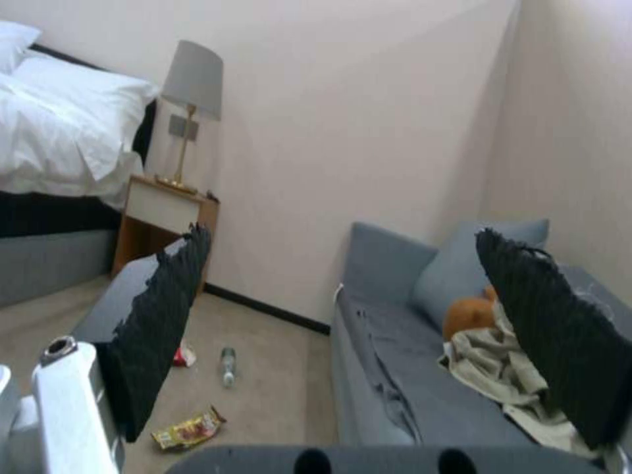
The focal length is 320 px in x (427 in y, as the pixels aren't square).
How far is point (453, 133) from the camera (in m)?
2.043
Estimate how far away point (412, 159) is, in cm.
204.5
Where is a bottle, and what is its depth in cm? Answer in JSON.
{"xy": [229, 357], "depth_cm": 123.9}
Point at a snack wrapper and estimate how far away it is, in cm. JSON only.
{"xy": [183, 435], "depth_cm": 86.5}
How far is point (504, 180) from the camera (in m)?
1.832
